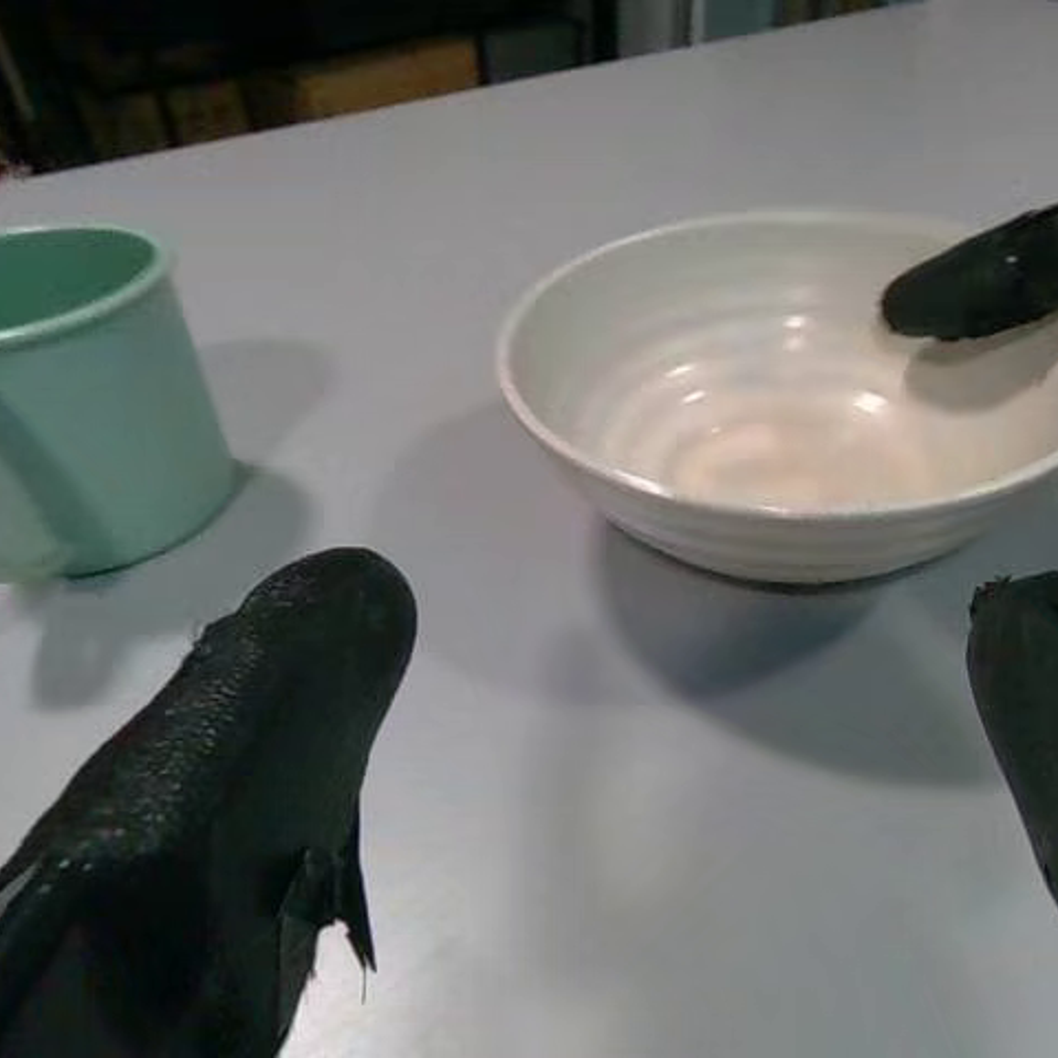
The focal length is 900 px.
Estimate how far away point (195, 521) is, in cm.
28.4
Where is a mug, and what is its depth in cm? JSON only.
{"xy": [34, 395], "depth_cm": 23.1}
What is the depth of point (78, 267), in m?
0.284
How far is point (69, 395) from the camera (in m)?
0.237
